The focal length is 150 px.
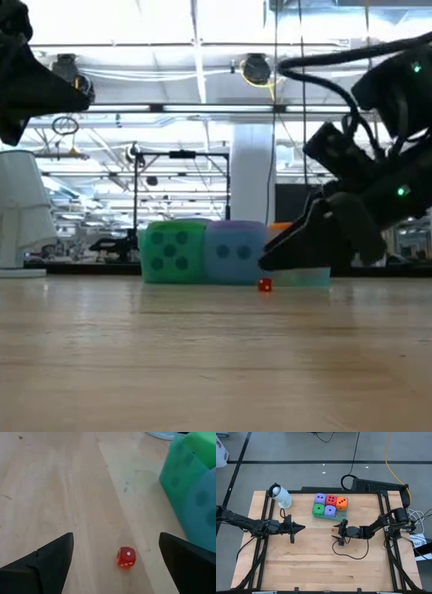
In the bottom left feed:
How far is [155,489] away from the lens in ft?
0.762

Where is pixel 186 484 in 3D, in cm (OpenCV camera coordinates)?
(9.5, -3.5, 18.1)

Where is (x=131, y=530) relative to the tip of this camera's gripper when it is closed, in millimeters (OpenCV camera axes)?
(19, 0, 55)

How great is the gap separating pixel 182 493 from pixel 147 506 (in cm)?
4.5

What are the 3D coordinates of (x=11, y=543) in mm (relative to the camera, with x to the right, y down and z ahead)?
(-84, 27, 123)

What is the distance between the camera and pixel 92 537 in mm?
146

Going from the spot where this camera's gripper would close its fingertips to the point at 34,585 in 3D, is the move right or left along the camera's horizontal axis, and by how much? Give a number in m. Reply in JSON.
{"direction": "left", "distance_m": 0.035}

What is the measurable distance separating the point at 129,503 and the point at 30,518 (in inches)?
4.68

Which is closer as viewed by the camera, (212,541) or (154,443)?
(212,541)

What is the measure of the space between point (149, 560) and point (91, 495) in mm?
103

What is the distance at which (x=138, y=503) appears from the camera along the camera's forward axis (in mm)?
199

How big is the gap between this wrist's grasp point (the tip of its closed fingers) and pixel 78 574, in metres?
0.045

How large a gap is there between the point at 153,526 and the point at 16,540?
14.5 centimetres

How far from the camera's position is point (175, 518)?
195 millimetres

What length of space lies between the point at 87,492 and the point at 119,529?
6.7 cm

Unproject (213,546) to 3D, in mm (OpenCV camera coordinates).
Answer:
(99, 31, 140)

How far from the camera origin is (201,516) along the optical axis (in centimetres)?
15.6

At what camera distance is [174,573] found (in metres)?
0.089

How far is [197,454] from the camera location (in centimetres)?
17.5

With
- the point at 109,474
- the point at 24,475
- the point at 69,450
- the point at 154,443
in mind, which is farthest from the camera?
the point at 154,443

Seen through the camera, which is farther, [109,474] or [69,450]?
[69,450]

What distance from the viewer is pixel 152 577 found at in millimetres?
132

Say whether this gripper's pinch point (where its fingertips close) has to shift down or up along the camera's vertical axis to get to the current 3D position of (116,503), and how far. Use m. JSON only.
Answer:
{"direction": "up", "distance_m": 0.031}

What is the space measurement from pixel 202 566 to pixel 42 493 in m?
0.167

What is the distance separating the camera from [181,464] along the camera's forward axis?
0.628 feet

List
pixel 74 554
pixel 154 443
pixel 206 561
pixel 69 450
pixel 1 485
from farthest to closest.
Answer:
pixel 154 443, pixel 69 450, pixel 1 485, pixel 74 554, pixel 206 561
